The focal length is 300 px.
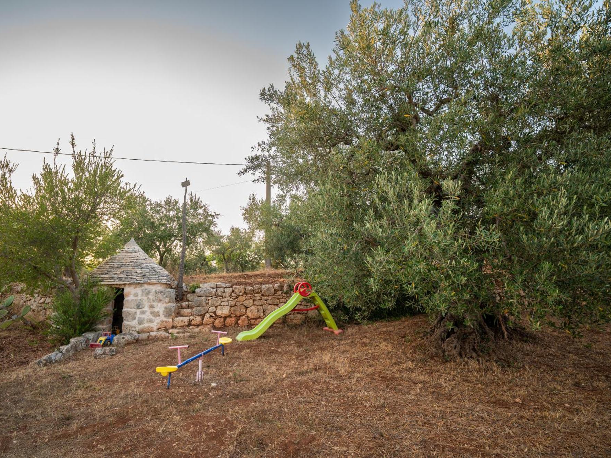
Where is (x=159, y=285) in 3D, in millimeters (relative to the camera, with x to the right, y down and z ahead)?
(-4787, 1863, 9815)

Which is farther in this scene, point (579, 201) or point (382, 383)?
point (382, 383)

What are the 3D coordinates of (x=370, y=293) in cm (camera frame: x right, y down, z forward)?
(120, 120, 573)

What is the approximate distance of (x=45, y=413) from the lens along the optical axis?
167 inches

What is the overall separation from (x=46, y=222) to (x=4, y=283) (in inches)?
98.4

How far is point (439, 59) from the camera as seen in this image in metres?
5.91

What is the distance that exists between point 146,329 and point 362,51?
978 cm

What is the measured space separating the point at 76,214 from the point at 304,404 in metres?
8.69

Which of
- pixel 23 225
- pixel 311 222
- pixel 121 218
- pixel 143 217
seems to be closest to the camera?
pixel 311 222

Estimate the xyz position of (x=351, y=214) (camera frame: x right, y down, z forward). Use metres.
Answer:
(0.86, -0.28, 5.82)

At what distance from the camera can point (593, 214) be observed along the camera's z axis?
408 cm

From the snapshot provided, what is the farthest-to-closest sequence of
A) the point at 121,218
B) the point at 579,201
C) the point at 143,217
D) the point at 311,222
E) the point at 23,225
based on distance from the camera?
the point at 143,217 → the point at 121,218 → the point at 23,225 → the point at 311,222 → the point at 579,201

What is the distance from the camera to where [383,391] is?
4.80 meters

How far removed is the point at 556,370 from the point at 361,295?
376 cm

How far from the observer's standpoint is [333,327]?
29.7 feet

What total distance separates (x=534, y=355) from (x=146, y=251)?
1959 centimetres

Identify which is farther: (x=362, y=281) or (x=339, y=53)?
(x=339, y=53)

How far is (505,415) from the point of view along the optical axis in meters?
3.95

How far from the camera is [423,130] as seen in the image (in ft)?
18.2

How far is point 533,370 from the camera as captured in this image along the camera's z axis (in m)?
5.62

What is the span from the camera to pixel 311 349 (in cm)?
743

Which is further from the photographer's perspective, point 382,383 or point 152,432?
point 382,383

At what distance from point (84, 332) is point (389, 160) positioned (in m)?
9.36
